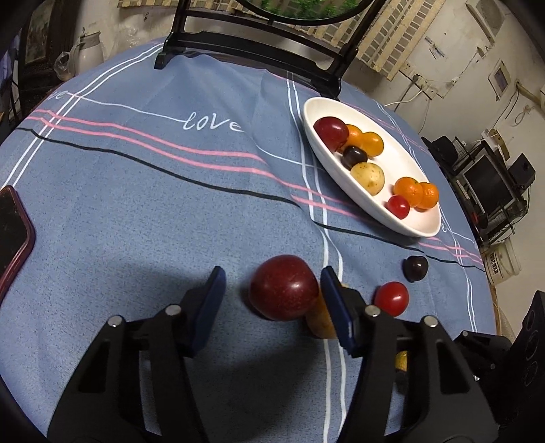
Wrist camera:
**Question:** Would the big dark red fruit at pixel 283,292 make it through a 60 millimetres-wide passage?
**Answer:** Yes.

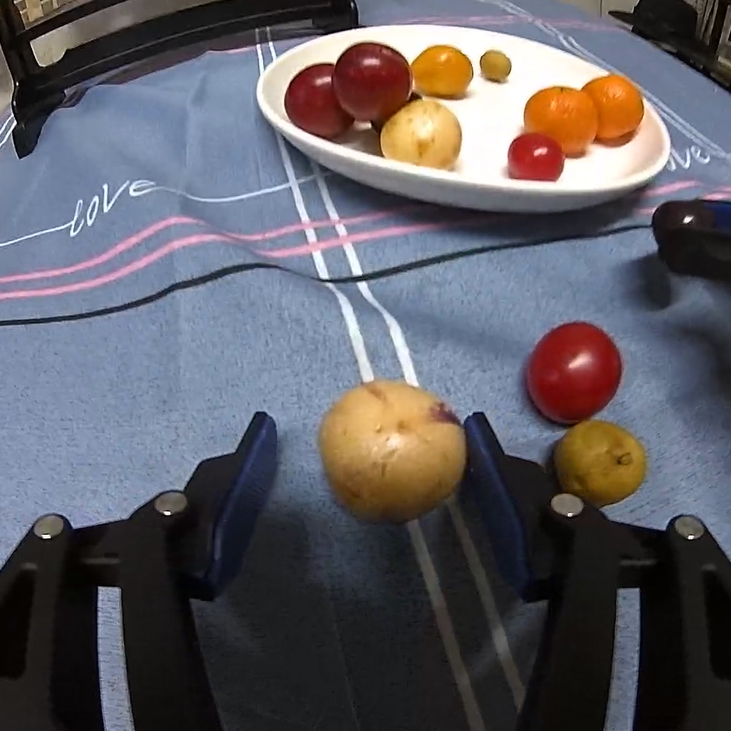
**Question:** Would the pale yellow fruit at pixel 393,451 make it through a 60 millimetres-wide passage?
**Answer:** Yes.

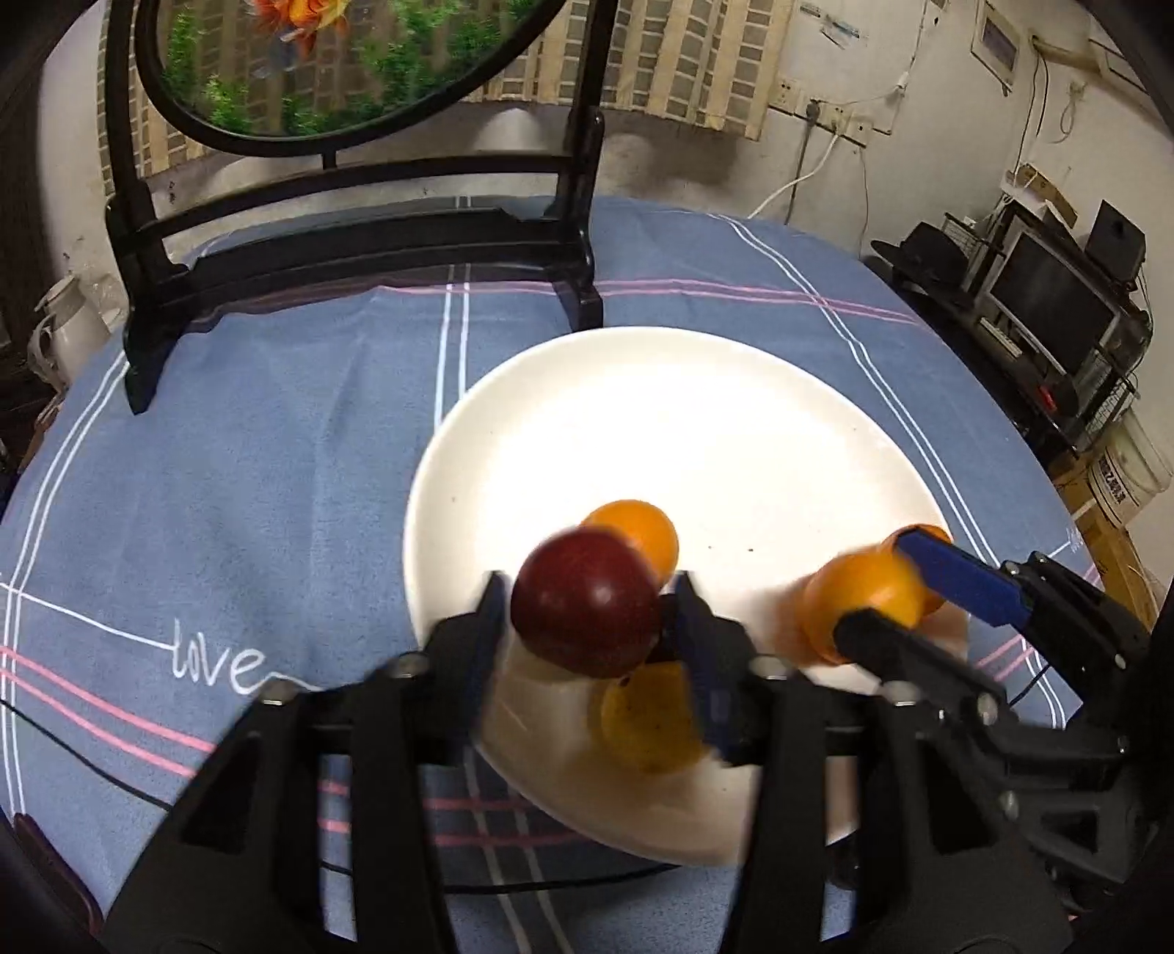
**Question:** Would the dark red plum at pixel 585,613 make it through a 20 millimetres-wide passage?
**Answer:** No.

